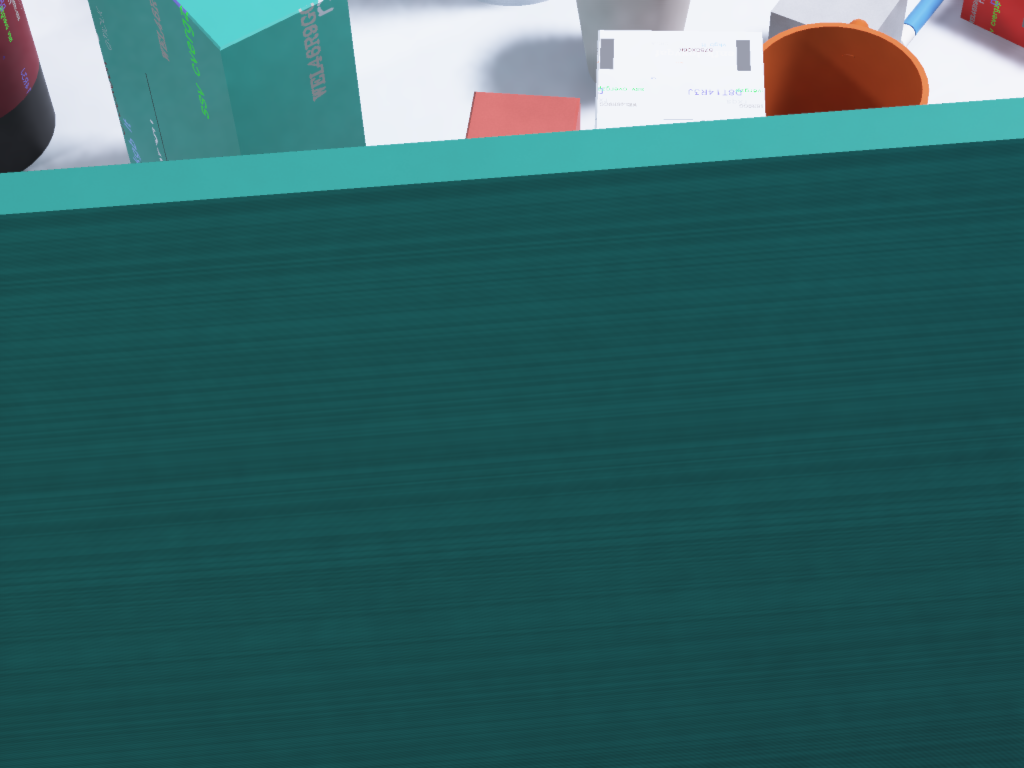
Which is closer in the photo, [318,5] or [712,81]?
[712,81]

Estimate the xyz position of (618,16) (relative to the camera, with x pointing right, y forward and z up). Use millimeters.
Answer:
(53, 979, 184)

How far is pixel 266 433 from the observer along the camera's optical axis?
781 mm

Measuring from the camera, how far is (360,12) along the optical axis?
42.47 inches

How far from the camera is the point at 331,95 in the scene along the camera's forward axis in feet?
2.743

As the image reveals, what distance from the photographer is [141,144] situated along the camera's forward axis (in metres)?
0.959

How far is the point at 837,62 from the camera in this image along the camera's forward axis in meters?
0.924

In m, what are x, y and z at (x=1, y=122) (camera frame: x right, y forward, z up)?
(-0.256, 0.982, 0.131)

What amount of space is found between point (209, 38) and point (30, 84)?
239mm

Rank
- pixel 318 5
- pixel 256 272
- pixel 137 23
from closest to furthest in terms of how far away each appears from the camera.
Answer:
1. pixel 256 272
2. pixel 318 5
3. pixel 137 23

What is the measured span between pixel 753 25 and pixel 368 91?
21.2cm

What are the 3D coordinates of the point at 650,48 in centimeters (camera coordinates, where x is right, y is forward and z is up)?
(5.3, 74.9, 12.9)

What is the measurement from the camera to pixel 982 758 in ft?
3.463

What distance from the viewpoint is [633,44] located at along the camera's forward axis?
750mm

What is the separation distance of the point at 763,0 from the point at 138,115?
0.356 meters

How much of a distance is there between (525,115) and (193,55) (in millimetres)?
195

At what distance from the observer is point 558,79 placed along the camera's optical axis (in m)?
1.041

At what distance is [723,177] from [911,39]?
40.2 centimetres

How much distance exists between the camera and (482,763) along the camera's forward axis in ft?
3.340

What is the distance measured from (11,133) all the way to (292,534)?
0.958 feet

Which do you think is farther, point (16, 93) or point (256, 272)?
point (16, 93)

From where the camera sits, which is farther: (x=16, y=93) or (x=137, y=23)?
(x=16, y=93)

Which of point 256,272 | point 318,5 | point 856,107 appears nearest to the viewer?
point 256,272
